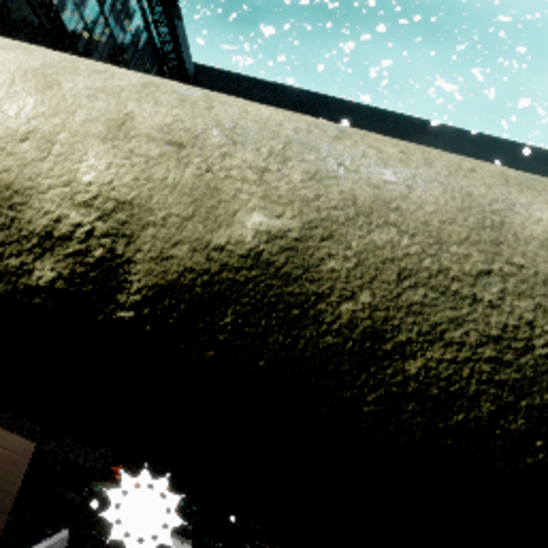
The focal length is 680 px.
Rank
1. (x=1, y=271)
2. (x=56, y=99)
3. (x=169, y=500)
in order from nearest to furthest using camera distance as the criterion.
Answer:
(x=169, y=500)
(x=1, y=271)
(x=56, y=99)

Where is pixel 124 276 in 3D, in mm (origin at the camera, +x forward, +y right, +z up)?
(1465, -331, 2)

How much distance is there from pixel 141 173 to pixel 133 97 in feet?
0.87

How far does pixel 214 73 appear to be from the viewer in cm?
1729

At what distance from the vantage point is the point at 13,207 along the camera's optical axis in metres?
1.48

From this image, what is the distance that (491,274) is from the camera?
1480mm

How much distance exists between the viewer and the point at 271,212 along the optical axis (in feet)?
4.90

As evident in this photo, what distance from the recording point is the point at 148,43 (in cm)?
911

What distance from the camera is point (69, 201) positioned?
1475 mm

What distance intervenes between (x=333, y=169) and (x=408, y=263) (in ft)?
0.89

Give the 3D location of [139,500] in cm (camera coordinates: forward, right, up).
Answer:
(125, -25, -39)

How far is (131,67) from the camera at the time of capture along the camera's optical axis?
8.74 meters

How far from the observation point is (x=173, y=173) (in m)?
1.51

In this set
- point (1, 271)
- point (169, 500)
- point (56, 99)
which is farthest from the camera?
point (56, 99)

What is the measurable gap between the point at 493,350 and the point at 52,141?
3.36ft

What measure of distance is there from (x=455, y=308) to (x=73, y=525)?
33.6 feet

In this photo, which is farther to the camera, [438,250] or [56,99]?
[56,99]

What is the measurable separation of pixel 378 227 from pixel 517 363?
1.16 ft

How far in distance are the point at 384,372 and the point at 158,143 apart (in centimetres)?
69

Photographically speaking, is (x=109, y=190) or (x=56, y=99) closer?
(x=109, y=190)

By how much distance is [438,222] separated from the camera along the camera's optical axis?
60.1 inches

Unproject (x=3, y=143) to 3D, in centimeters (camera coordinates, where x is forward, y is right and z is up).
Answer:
(151, -65, 31)

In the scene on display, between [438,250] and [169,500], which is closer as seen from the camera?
[169,500]
